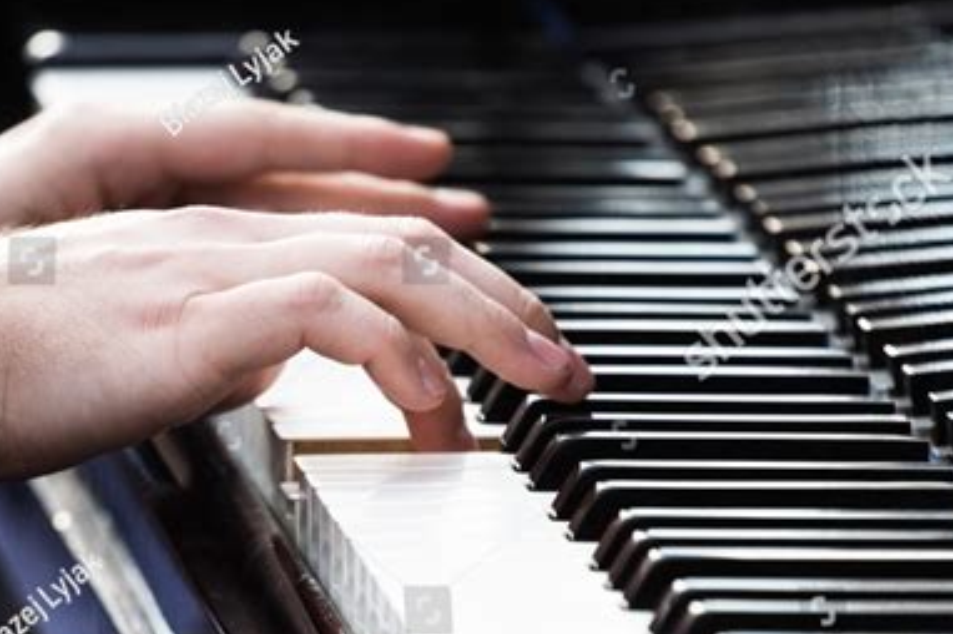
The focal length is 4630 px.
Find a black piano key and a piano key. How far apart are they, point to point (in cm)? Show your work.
Black piano key: pixel (754, 497), depth ~ 100.3 cm
Piano key: pixel (734, 477), depth ~ 101.7 cm
Gap in the image plane ~ 0.6 cm
Depth gap = 101.7 - 100.3 = 1.4 cm
Straight-line distance = sqrt(gap in the image plane**2 + depth gap**2) = sqrt(0.6**2 + 1.4**2) = 1.5 cm
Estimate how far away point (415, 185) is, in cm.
125.4
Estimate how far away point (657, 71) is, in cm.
132.5
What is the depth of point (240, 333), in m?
1.052
